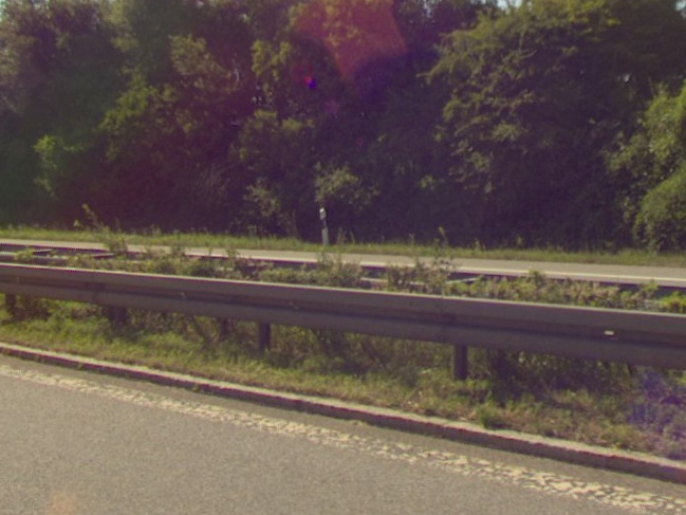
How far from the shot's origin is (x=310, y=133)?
3126 centimetres

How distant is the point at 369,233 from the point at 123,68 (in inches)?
633

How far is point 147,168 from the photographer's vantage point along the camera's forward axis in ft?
122

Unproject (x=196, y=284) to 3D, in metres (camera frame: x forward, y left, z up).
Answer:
(8.57, 1.18, -0.21)

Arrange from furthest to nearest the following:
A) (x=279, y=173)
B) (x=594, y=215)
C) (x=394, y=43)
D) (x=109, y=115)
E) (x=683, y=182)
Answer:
(x=109, y=115) → (x=279, y=173) → (x=394, y=43) → (x=594, y=215) → (x=683, y=182)

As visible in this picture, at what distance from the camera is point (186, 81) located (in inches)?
1486

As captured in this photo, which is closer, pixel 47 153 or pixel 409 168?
pixel 409 168

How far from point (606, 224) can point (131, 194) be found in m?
20.2

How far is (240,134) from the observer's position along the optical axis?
3465cm

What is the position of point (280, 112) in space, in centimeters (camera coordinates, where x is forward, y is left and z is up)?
(3365, 196, 453)

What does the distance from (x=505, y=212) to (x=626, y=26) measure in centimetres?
603

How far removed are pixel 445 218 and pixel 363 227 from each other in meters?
2.47

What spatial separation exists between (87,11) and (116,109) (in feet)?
21.2

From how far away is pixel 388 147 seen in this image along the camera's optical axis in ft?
95.7

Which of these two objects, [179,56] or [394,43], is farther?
[179,56]

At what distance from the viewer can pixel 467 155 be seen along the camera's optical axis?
27390 mm

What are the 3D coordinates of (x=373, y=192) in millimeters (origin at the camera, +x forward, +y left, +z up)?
(28709, -847, 1713)

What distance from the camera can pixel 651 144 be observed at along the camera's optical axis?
928 inches

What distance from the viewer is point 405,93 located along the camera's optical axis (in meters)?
32.3

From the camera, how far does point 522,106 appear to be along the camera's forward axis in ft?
87.9

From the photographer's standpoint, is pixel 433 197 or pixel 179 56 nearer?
pixel 433 197

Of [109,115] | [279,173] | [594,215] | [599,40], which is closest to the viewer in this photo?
[594,215]

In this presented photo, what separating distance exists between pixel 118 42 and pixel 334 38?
36.3 ft
